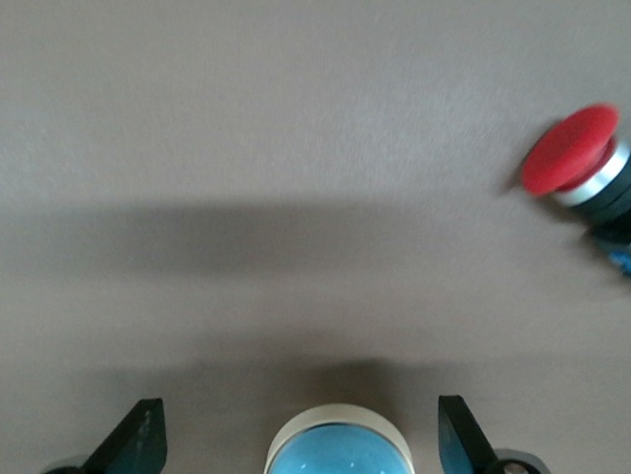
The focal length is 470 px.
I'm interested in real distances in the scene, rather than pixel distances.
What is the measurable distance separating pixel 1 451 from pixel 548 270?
0.803 feet

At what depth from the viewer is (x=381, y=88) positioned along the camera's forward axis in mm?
180

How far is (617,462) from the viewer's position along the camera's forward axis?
19.0 cm

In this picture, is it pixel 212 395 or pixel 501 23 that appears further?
pixel 212 395

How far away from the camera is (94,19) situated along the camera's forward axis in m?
0.184

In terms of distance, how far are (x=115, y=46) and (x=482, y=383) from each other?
7.91 inches

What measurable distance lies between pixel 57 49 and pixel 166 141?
0.056 metres

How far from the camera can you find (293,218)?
0.188 m

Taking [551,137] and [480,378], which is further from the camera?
[480,378]

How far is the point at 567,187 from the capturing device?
0.157 metres

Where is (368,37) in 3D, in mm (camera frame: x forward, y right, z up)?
(178, 21, 77)

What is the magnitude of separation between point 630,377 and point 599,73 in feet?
0.405

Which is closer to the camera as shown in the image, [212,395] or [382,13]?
[382,13]

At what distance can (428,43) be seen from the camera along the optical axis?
177mm

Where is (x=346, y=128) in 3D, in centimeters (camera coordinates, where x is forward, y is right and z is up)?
(18.2, 1.2, 4.3)

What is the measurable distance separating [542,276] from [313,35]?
0.433 ft

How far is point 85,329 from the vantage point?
0.648ft

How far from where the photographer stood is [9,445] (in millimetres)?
205

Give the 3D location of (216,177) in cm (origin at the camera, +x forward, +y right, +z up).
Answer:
(18.8, -3.9, 2.4)

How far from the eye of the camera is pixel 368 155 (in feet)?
0.601

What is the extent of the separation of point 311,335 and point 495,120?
11.3cm
